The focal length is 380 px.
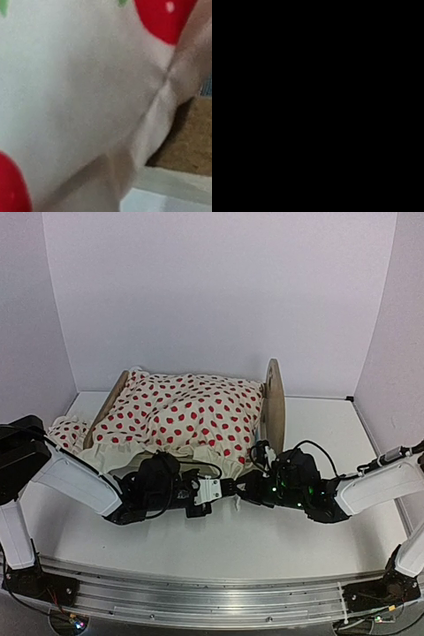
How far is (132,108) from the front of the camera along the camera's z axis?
0.162 ft

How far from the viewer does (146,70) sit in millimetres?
49

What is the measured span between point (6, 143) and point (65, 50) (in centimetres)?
1.3

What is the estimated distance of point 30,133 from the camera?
44mm

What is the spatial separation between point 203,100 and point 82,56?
0.022m

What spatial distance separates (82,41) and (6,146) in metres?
0.016

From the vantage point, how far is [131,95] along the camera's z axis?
1.92 inches

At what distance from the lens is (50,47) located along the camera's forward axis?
0.044 meters

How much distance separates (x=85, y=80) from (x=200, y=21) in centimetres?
2.2

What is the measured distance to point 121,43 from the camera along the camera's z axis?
0.152ft

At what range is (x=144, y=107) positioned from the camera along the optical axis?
0.167 feet

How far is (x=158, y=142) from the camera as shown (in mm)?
56

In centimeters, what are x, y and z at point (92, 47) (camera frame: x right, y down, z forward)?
(-0.2, -0.7, 4.5)

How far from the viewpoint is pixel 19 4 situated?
4.6cm

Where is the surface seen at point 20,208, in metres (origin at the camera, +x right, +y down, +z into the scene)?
(-0.011, 0.013, 0.044)

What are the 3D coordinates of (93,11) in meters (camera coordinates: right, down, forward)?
(-0.001, -0.011, 0.045)
